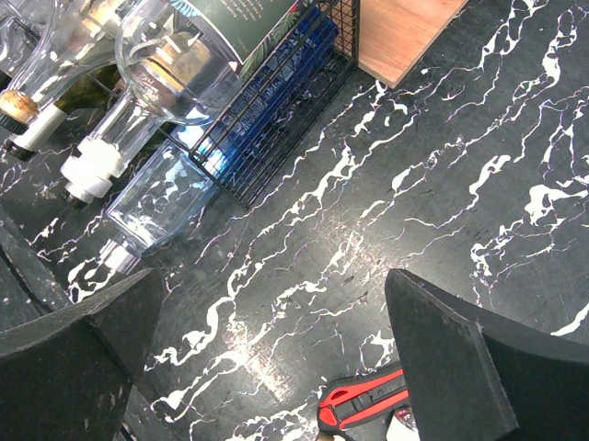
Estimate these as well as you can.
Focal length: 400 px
camera proximity the surface at <165, 333> vs the surface at <107, 61> ... the surface at <107, 61>
closest between the surface at <141, 307> and the surface at <68, 349> ... the surface at <68, 349>
depth at the surface at <207, 109> ... 27.8cm
the surface at <516, 57> distance from lens ... 41.8cm
